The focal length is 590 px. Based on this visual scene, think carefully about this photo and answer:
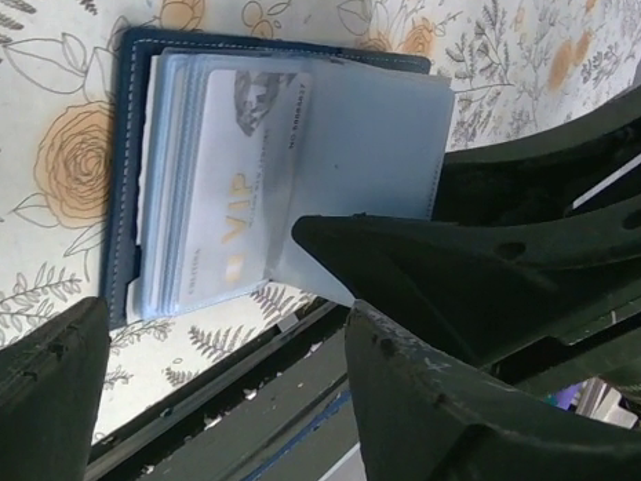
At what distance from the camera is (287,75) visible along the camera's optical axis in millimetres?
213

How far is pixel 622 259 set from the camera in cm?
17.3

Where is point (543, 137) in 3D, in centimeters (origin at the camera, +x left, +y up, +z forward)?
(-7.8, 3.7, 22.3)

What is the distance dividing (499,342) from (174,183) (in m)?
0.12

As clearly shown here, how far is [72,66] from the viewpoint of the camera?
16.0 cm

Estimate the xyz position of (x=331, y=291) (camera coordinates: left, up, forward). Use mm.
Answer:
(-4, -21, 243)

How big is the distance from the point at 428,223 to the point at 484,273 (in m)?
0.02

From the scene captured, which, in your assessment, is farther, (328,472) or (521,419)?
(328,472)

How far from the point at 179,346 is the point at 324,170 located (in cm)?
9.4

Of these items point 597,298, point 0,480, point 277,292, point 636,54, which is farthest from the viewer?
point 636,54

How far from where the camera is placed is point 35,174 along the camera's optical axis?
0.534ft

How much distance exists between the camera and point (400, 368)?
104 millimetres

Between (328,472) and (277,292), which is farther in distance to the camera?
(328,472)

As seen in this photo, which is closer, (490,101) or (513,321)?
(513,321)

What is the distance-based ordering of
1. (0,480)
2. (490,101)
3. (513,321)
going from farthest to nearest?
(490,101) > (513,321) > (0,480)

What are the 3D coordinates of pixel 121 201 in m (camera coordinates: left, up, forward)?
(0.065, 0.013, 0.186)

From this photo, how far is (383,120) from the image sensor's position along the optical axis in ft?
0.72

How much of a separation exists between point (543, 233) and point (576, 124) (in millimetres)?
53

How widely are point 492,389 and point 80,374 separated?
3.07 inches

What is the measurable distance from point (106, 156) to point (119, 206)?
0.055 ft

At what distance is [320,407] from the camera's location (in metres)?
0.37

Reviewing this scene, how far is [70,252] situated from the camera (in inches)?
7.18

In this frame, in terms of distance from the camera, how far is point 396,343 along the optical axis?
0.11 meters
